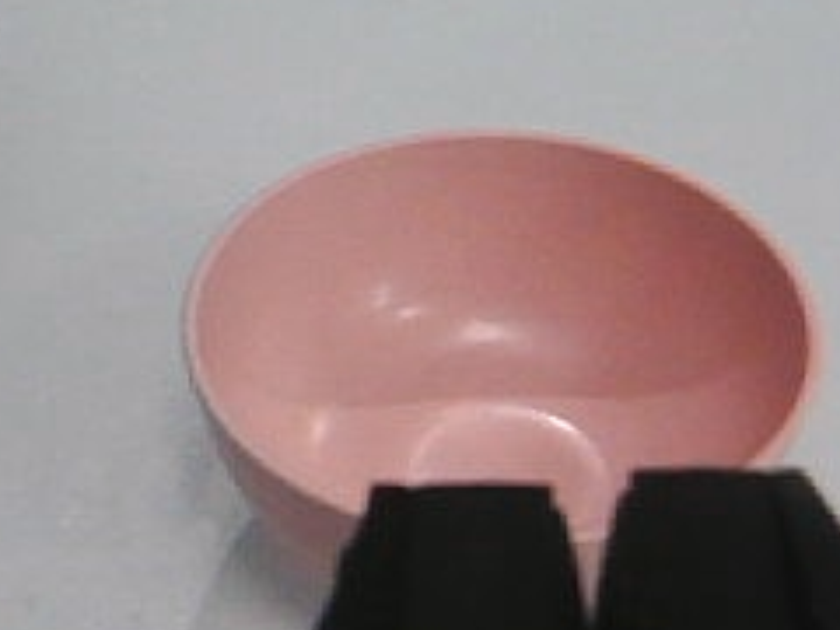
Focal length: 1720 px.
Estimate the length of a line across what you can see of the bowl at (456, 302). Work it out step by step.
Physical size ≈ 13.0 cm
Opposite edges: (187, 351), (817, 351)
Size in pixels = 817 − 187 = 630 px
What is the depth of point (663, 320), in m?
0.41
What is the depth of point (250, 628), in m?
0.36
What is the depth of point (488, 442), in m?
0.40
